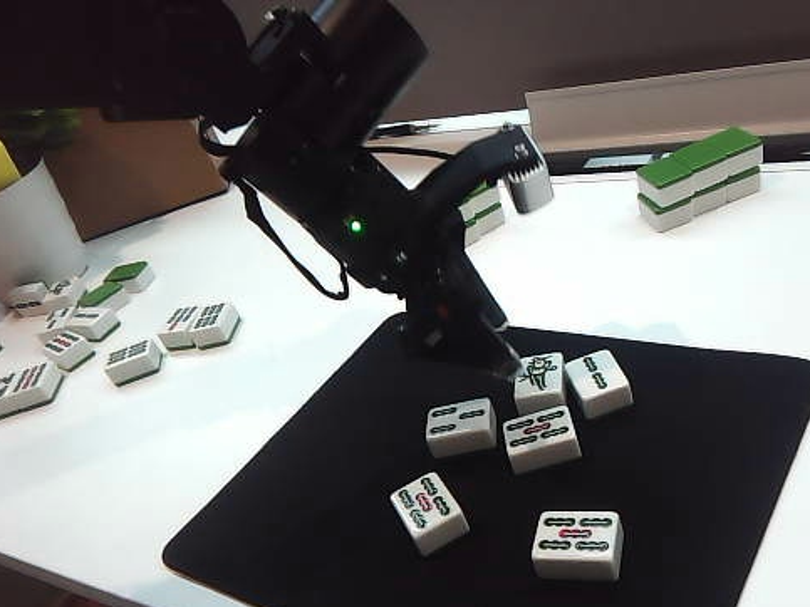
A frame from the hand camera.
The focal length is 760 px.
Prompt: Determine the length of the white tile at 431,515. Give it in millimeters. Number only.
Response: 45

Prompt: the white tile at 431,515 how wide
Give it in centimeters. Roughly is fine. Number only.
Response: 3

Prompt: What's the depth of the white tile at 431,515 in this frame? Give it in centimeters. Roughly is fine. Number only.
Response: 44

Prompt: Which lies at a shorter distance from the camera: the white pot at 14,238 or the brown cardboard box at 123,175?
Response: white pot

